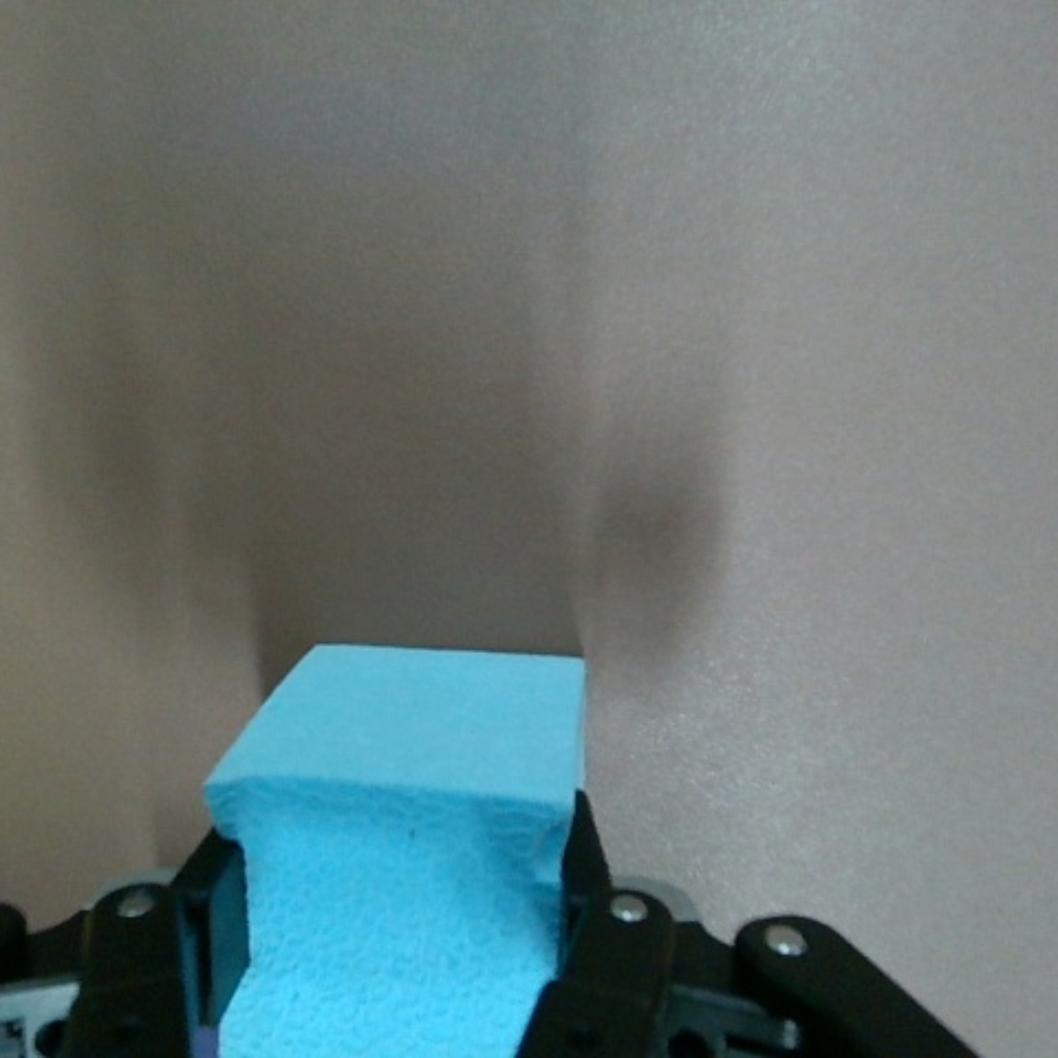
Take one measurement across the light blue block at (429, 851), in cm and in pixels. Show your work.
Actual size ≈ 4.7 cm
Opposite edges: (245, 851), (560, 851)
Size in the image = 560 − 245 = 315 px
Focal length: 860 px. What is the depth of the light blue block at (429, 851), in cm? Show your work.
Depth = focal length × actual size / size in the image = 860 × 4.7 / 315 = 12.8 cm
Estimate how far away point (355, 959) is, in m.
0.128
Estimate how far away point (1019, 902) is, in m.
0.177
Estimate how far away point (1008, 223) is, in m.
0.154
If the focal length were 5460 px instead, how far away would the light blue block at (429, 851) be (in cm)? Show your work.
Depth = focal length × actual size / size in the image = 5460 × 4.7 / 315 = 81.5 cm
